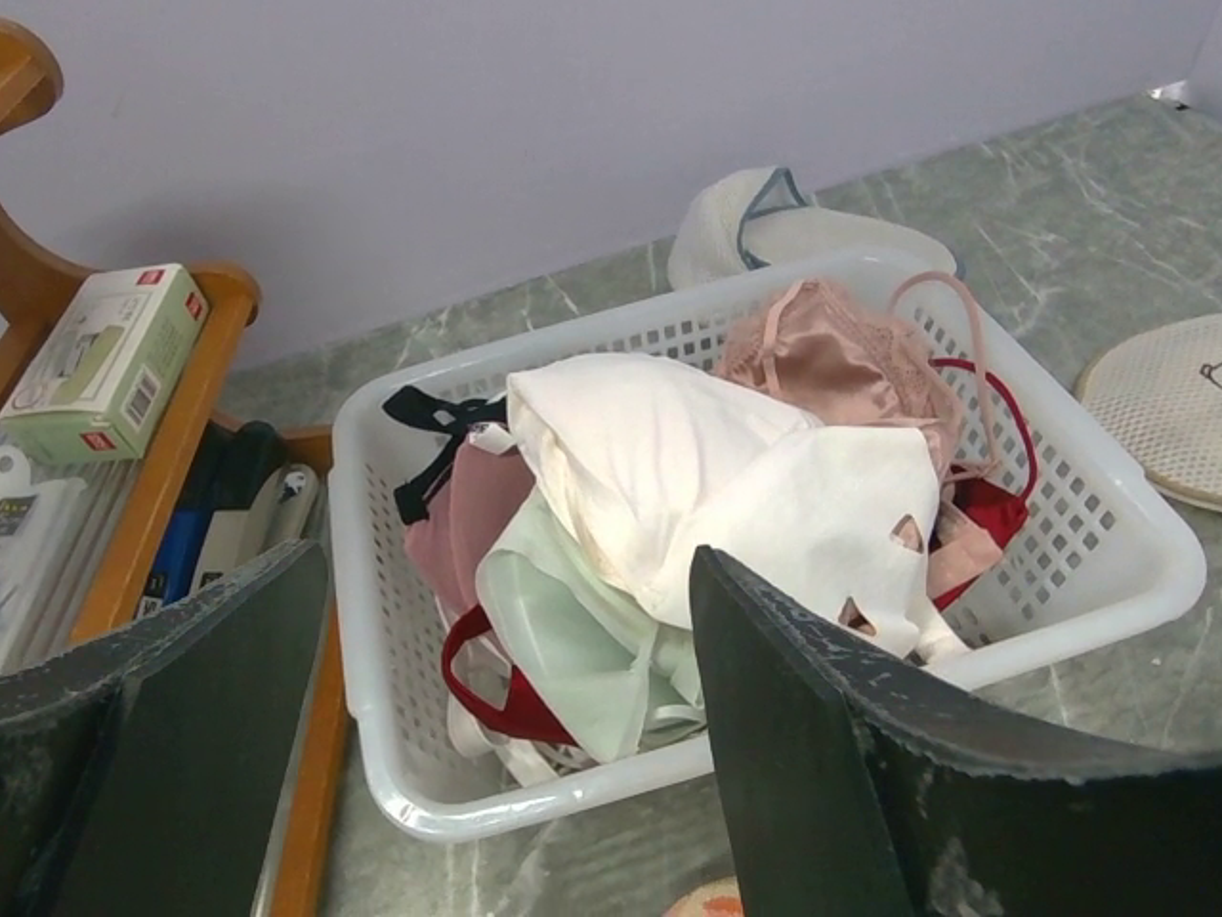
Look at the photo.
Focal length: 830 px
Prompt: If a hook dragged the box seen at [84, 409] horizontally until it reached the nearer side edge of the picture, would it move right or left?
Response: left

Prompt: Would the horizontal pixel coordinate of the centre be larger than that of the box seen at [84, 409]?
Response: yes

